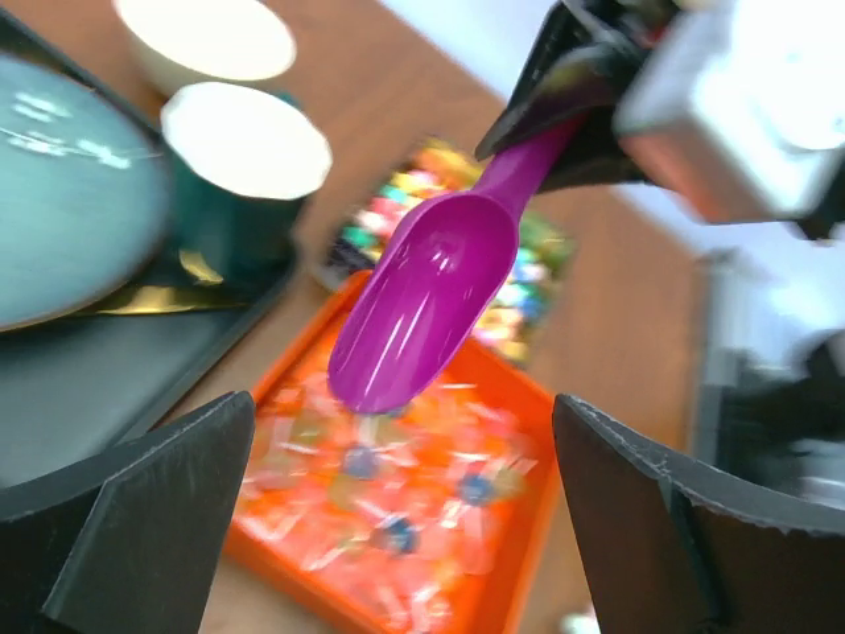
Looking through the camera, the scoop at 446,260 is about 0.255 meters away.
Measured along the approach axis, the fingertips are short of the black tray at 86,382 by 0.085 meters.
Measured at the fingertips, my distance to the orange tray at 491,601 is 0.217 meters.
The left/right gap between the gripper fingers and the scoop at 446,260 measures 0.017 meters right.
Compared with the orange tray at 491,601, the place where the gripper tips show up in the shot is higher.
